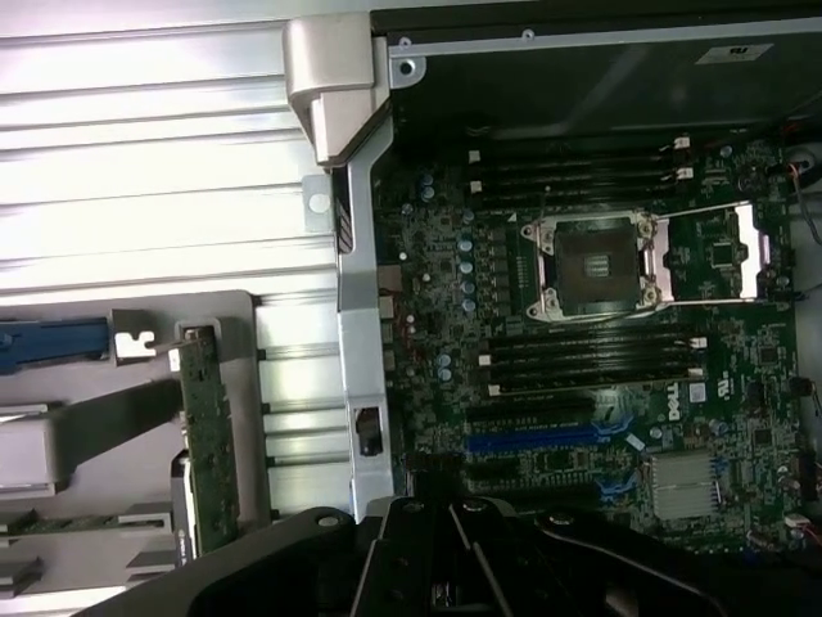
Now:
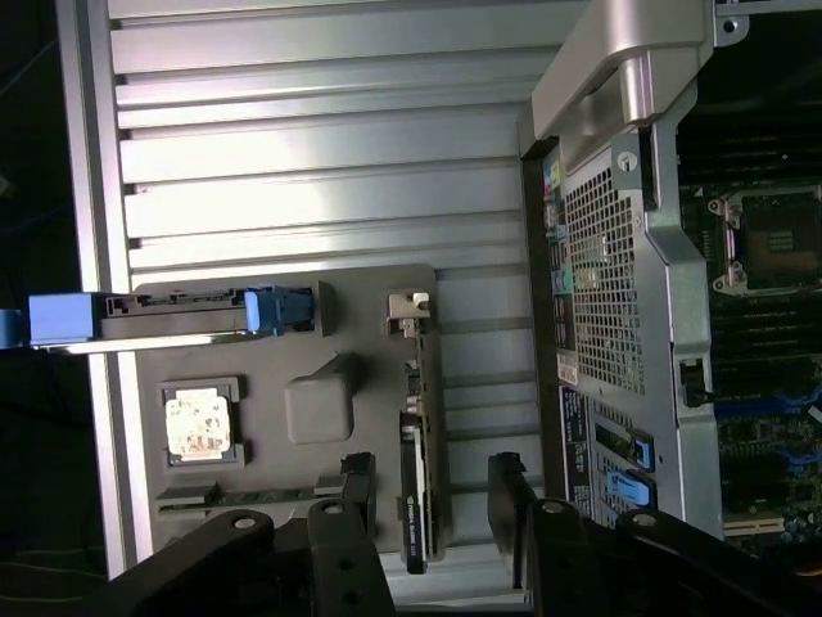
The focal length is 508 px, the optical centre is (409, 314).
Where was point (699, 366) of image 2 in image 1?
[376, 415]
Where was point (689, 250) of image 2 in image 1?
[371, 294]
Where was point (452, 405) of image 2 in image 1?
[274, 431]
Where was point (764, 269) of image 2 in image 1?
[579, 295]
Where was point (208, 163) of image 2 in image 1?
[27, 190]
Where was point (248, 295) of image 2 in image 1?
out of view
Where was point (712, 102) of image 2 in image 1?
[519, 126]
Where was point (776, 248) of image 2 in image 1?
[592, 274]
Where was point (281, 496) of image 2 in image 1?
[90, 524]
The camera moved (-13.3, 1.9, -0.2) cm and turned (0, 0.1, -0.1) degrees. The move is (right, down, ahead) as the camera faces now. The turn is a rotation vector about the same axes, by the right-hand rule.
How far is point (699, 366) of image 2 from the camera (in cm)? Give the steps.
Same point in image 1: (376, 415)
Lens distortion: small
With the camera's turn undone = (376, 415) rotated by (0, -0.1, 0.1) degrees = (375, 415)
Shift in x = 375 − 699 = -324 px
Pixels from centre = 375 − 409 = -34 px
Depth = (focal length × move right − pixels from centre × move ahead) / shift = (508 × (-13.3) − (-34) × (-0.2)) / (-324) = (-6756.4 − 6.8) / (-324) = -6763.2 / (-324) = 20.9 cm
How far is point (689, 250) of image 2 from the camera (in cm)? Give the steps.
Same point in image 1: (371, 294)
Lens distortion: small
With the camera's turn undone = (371, 294) rotated by (0, -0.1, 0.1) degrees = (370, 294)
Shift in x = 370 − 689 = -319 px
Pixels from centre = 370 − 409 = -39 px
Depth = (focal length × move right − pixels from centre × move ahead) / shift = (508 × (-13.3) − (-39) × (-0.2)) / (-319) = (-6756.4 − 7.8) / (-319) = -6764.2 / (-319) = 21.2 cm
